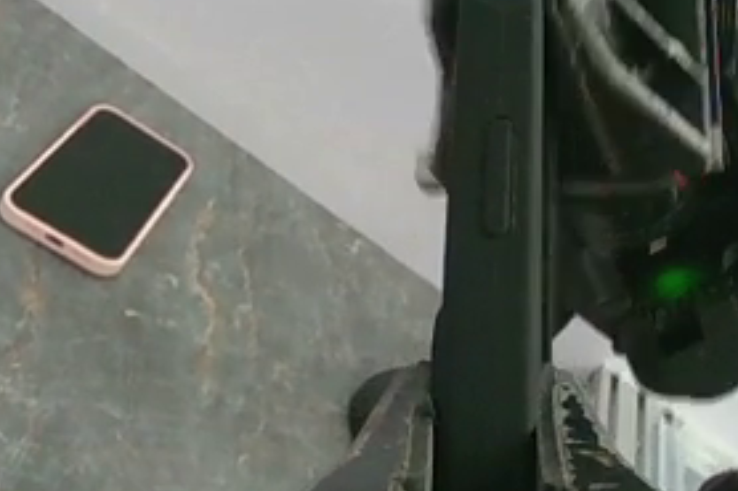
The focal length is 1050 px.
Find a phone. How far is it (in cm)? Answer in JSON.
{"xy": [91, 200], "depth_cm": 62.5}
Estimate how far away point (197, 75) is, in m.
0.82
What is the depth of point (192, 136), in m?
0.76
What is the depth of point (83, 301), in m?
0.57
